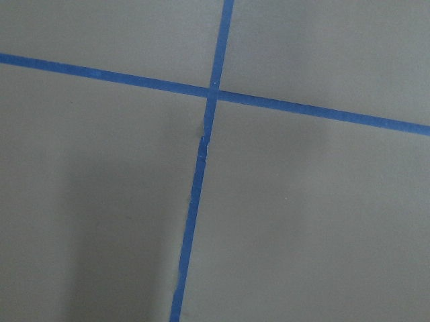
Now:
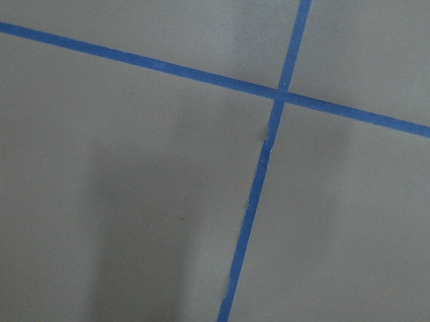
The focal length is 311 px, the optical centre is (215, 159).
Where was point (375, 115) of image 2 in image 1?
[301, 104]
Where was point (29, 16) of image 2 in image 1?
out of view
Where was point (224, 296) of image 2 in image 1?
[175, 288]
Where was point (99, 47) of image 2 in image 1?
[36, 60]
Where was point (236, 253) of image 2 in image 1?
[183, 246]
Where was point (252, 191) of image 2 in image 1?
[194, 185]
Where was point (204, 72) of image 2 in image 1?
[139, 77]
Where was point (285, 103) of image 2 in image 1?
[218, 100]
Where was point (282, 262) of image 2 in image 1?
[227, 250]
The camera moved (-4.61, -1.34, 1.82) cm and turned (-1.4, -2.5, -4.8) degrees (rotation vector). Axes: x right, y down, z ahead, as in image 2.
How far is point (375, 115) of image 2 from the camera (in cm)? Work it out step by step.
Same point in image 1: (301, 104)
Lens distortion: small
With the camera's turn undone = (301, 104) rotated by (1.4, 2.5, 4.8) degrees = (321, 103)
Disparity in x = 321 - 375 = -54 px
Pixels from centre = 321 - 215 = 106 px
Depth = (focal length * move right - pixels from centre * move ahead) / disparity = (311 * (-4.61) - 106 * 1.82) / (-54) = (-1433.71 - 192.92) / (-54) = -1626.63 / (-54) = 30.1 cm
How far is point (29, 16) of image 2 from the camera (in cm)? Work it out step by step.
Same point in image 1: out of view, so can't triangulate
Depth by eye ≈ 30.4 cm
